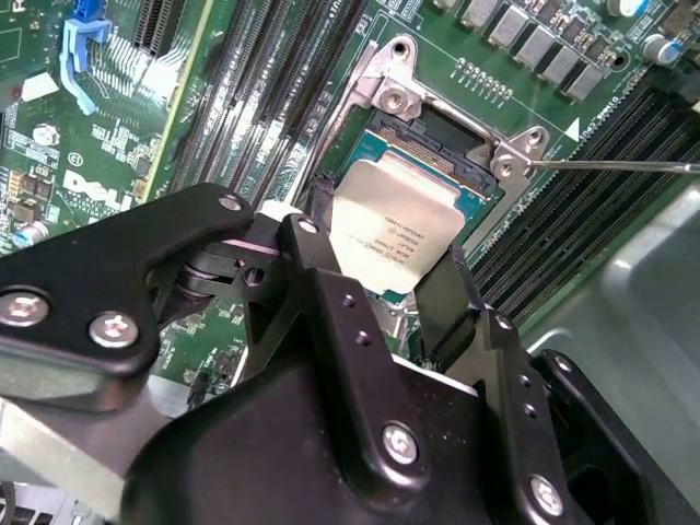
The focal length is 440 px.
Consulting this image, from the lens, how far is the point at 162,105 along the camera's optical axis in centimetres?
14.4

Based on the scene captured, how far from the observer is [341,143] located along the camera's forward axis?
150 mm

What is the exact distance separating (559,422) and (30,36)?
0.534 feet

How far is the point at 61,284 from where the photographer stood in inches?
2.55

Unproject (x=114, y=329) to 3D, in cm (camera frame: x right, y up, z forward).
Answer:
(-3.4, -1.0, 6.3)

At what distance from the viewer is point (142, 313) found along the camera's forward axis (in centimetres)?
6.8

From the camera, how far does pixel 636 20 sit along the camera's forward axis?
0.423 ft

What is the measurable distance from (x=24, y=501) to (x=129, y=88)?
20.4 cm

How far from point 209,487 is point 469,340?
0.287 feet

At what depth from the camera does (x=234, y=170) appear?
0.505 feet

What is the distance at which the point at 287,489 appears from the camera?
56mm

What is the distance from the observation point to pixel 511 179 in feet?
0.51

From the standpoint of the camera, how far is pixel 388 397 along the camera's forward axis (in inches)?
2.75

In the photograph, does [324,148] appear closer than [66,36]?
No

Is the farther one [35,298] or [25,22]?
[25,22]

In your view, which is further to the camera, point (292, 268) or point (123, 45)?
point (123, 45)

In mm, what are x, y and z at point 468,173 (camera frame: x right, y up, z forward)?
(43, 31, 154)

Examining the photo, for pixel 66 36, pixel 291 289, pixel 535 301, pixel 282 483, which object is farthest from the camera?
pixel 535 301

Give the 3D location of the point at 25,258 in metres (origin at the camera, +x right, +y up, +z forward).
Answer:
(-0.050, 0.000, 0.066)

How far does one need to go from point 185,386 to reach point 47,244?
0.20 meters

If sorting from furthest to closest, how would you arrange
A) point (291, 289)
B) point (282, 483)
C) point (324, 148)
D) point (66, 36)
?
1. point (324, 148)
2. point (66, 36)
3. point (291, 289)
4. point (282, 483)

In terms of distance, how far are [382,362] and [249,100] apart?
0.10 metres

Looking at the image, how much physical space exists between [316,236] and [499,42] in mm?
81
